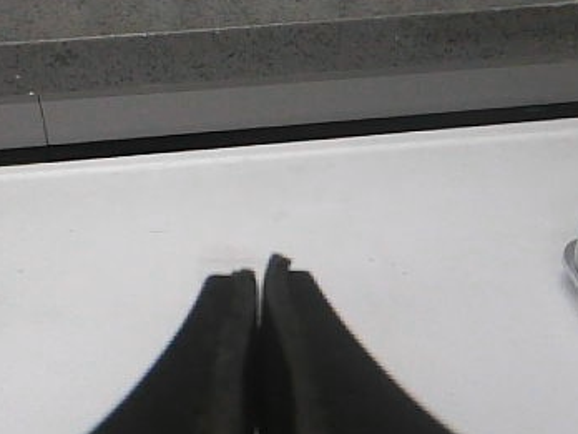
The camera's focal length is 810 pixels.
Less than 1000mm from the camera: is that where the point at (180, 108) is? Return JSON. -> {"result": true}
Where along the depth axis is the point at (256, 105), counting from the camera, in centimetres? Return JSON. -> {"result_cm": 57.6}
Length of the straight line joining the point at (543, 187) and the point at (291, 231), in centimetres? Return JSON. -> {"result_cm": 17.2}
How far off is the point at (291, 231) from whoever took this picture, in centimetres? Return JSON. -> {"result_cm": 51.1}
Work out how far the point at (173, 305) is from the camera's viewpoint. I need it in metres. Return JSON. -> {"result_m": 0.463}
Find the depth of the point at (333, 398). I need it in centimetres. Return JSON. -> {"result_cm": 8.5}
